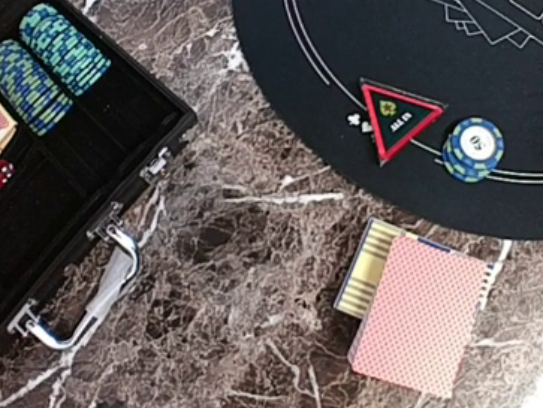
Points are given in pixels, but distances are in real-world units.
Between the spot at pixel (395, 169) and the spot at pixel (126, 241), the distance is twenty centimetres.
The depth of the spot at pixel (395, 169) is thirty-six centimetres.
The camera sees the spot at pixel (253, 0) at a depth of forty-one centimetres.
